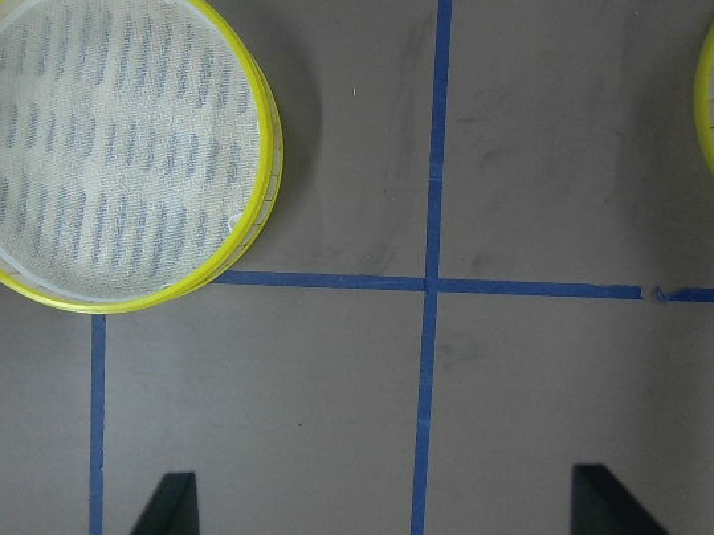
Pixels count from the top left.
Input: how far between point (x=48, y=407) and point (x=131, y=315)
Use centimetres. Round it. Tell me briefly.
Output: The Euclidean distance from point (x=48, y=407) to point (x=131, y=315) measures 9 cm.
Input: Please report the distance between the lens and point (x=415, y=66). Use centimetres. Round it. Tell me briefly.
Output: Point (x=415, y=66) appears at a camera distance of 43 cm.
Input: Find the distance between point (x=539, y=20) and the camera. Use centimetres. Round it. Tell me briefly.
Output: Point (x=539, y=20) has a depth from the camera of 43 cm.
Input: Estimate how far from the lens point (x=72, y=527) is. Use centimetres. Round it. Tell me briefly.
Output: The scene depth at point (x=72, y=527) is 46 cm.
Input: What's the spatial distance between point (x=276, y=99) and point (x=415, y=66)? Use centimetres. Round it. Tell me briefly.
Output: Straight-line distance, point (x=276, y=99) to point (x=415, y=66): 10 cm.
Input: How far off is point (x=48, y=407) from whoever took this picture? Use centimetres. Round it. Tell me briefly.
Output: Along the camera's viewing axis, point (x=48, y=407) is 45 cm out.
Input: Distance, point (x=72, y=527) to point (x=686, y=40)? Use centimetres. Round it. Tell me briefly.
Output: Between point (x=72, y=527) and point (x=686, y=40), the distance is 58 cm.
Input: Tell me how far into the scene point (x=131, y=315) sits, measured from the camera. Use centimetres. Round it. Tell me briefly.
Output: The z-distance from the camera to point (x=131, y=315) is 45 cm.
